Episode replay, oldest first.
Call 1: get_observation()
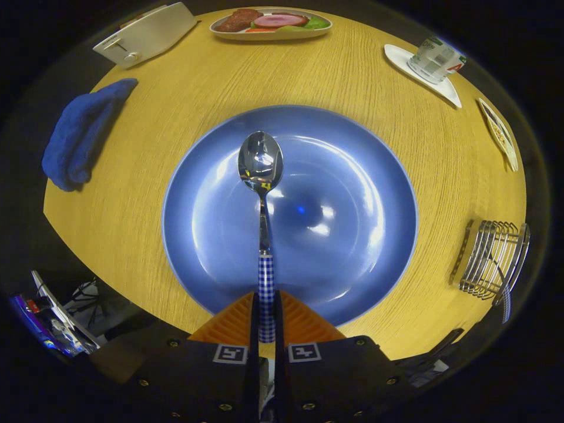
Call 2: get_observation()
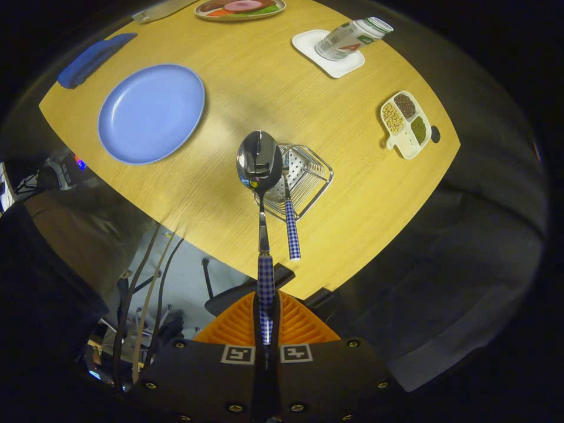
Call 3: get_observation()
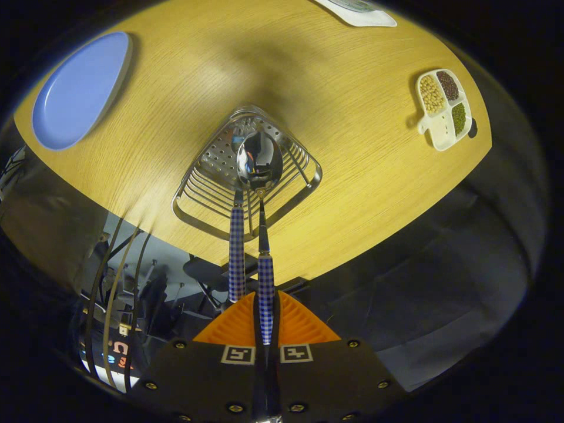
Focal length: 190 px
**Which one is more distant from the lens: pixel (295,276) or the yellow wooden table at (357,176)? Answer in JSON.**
{"result": "pixel (295,276)"}

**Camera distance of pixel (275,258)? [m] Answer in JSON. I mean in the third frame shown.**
{"result_m": 0.386}

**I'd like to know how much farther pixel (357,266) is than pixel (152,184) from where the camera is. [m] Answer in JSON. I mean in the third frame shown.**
{"result_m": 0.461}

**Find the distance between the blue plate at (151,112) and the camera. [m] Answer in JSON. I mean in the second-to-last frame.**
{"result_m": 0.226}

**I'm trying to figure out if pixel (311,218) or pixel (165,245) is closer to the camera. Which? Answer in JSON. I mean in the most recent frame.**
{"result": "pixel (311,218)"}

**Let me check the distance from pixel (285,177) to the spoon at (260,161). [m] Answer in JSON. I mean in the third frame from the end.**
{"result_m": 0.025}

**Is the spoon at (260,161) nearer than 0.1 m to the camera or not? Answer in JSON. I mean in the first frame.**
{"result": false}

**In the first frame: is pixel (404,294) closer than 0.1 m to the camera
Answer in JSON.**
{"result": false}

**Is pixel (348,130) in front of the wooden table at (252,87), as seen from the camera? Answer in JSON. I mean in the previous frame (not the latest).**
{"result": false}

